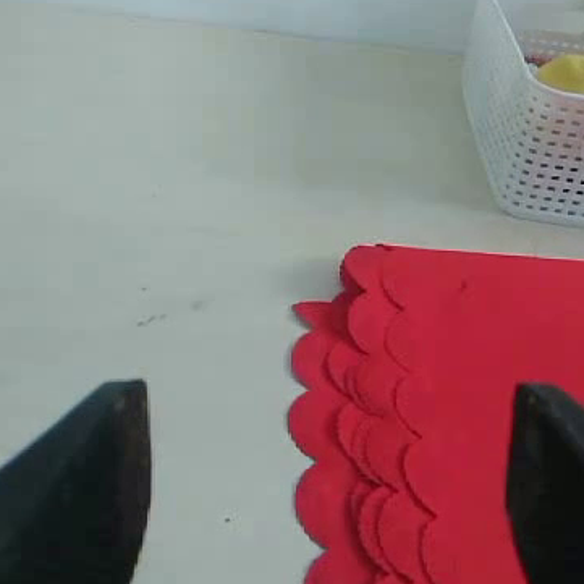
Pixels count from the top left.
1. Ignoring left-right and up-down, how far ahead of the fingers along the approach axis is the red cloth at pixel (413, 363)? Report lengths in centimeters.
About 22.3 cm, forward only.
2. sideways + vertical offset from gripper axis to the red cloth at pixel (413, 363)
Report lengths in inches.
It's 1.5 in right and 4.6 in down.
